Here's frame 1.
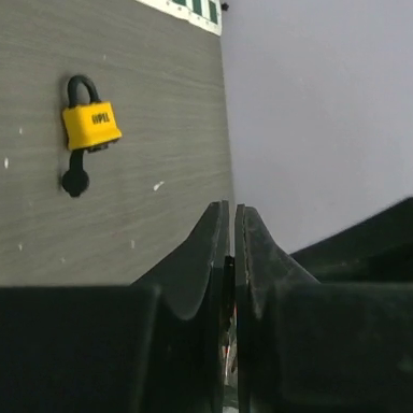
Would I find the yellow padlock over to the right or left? left
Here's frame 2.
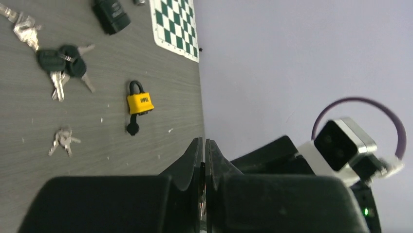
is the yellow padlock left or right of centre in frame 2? left
